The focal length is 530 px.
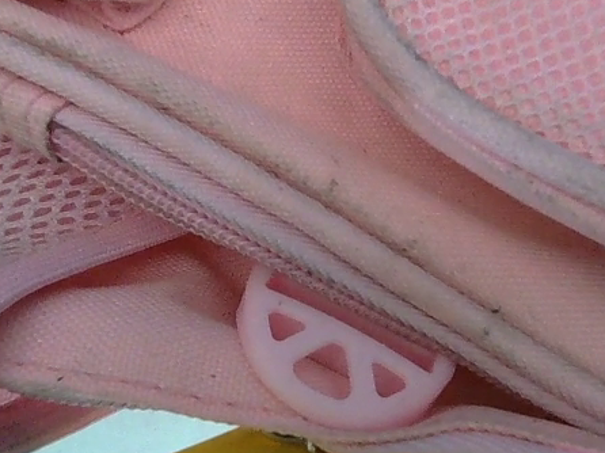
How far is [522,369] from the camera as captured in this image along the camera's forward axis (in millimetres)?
66

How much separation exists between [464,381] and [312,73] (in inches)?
1.97

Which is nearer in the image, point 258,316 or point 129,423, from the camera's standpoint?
point 258,316

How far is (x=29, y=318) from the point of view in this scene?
0.237 feet

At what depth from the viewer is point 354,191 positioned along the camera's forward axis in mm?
69

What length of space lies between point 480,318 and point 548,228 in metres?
0.018

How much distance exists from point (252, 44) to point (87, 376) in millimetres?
53

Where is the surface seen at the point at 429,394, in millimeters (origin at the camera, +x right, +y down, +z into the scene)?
(16, 22, 67)

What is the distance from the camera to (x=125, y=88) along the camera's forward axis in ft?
0.240

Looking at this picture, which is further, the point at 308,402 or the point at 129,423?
the point at 129,423

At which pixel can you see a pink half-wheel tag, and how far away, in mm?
[331, 357], 69 mm

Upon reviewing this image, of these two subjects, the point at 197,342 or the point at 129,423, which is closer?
the point at 197,342

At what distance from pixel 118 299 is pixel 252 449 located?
29mm

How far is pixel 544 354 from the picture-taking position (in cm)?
6.7

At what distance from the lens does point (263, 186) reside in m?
0.070

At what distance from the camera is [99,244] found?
8.0 cm

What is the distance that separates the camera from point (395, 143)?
0.078 m

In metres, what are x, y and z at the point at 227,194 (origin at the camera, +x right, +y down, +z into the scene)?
(-0.010, -0.004, 0.071)
